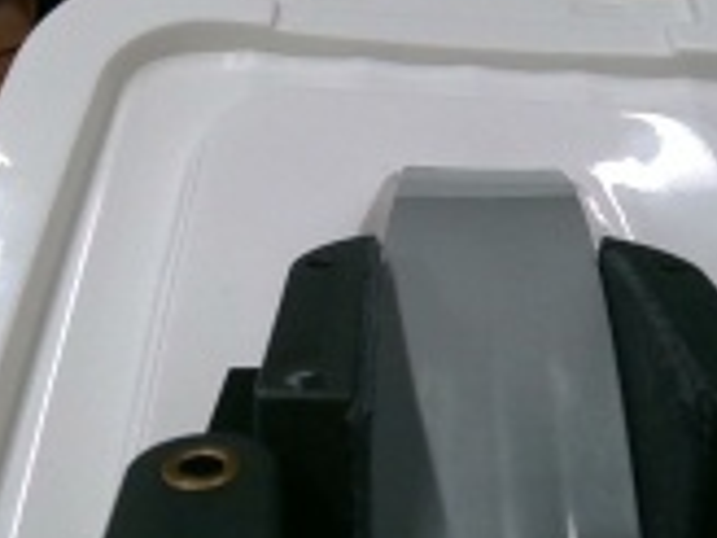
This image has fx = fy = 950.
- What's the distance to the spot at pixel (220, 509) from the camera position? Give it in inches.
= 2.5
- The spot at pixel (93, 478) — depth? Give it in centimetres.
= 10.7
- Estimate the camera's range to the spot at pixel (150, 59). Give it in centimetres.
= 18.0
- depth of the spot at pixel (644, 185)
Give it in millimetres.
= 166
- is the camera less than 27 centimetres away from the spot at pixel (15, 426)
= Yes
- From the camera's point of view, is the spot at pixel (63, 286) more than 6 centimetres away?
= Yes
